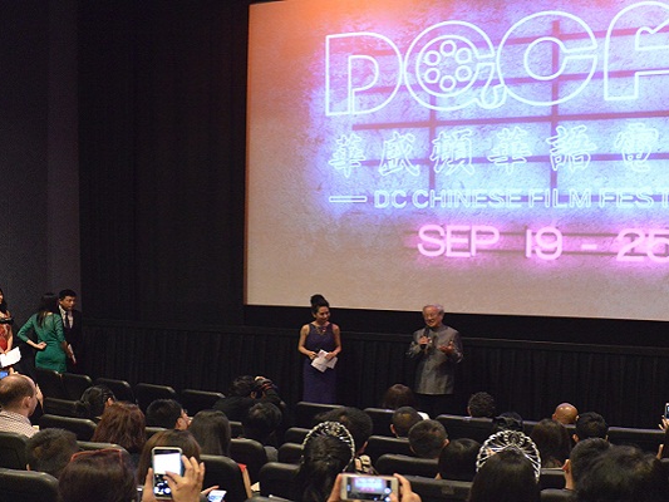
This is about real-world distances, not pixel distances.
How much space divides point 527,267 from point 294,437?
379 cm

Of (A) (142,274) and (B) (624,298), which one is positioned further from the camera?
(A) (142,274)

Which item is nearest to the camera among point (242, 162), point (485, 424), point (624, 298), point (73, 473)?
point (73, 473)

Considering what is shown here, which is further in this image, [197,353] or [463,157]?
[197,353]

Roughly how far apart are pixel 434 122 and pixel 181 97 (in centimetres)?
308

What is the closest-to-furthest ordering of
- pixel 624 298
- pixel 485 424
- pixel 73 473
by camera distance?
pixel 73 473, pixel 485 424, pixel 624 298

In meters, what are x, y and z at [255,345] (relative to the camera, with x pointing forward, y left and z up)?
(10.56, 0.80, -0.96)

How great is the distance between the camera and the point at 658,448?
624cm

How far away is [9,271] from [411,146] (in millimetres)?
4961

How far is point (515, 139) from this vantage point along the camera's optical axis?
8953 mm

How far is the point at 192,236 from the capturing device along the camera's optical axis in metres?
11.0

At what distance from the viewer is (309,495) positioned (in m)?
3.53

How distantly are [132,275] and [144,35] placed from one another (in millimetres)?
2593

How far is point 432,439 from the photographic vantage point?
496 centimetres

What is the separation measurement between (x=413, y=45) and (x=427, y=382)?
3.07 metres

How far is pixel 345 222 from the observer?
9.95m

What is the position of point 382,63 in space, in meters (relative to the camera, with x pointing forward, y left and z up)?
(9.70, -0.44, 1.75)

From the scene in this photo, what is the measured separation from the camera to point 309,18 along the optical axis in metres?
10.2

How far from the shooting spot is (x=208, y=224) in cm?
1086

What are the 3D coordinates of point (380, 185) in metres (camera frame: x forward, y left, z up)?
(9.67, -0.43, 0.61)

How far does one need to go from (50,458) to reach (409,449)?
1932mm

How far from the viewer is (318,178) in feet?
33.1

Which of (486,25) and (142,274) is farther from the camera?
(142,274)
